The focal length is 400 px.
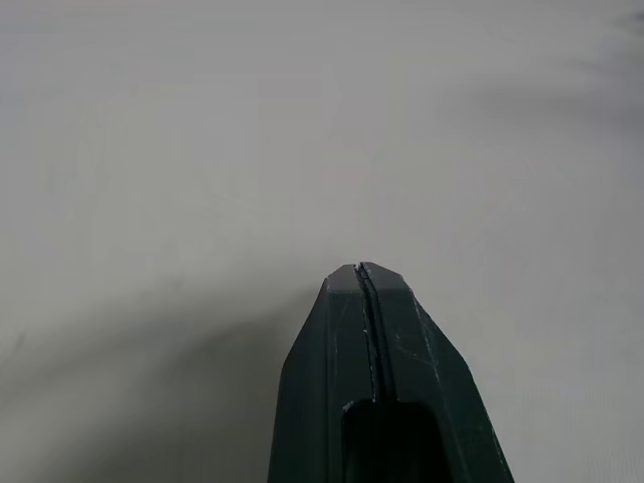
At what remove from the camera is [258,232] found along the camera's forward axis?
141mm

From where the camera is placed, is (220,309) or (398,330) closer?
(398,330)

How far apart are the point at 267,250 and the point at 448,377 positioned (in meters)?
0.084

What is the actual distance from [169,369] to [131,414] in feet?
0.043

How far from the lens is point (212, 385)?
9.6 centimetres

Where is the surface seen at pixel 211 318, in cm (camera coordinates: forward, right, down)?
(11.2, -3.1, 2.1)

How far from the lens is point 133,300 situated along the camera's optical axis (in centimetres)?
11.8

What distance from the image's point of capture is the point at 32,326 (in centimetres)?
11.2

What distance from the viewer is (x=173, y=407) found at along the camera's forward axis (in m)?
0.092

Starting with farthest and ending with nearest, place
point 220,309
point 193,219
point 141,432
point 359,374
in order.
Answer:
point 193,219 → point 220,309 → point 141,432 → point 359,374

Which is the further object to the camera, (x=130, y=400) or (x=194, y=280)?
(x=194, y=280)

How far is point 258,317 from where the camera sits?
11.2cm

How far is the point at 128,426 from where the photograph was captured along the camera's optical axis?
0.089 m

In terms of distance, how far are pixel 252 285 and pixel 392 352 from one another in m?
0.067

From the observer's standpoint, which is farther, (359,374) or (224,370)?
(224,370)

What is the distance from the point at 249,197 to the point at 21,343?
86 mm

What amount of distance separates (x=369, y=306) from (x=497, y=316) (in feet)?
0.193

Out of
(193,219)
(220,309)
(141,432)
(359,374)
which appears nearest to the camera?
(359,374)

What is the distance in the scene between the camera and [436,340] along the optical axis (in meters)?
0.067

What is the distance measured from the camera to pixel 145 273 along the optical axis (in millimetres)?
127

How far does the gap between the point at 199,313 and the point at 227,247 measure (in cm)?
2.9

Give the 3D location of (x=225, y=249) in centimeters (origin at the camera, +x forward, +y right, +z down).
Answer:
(13.5, -3.3, 0.2)

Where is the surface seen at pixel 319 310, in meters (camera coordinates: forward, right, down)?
(0.075, -0.001, 0.013)
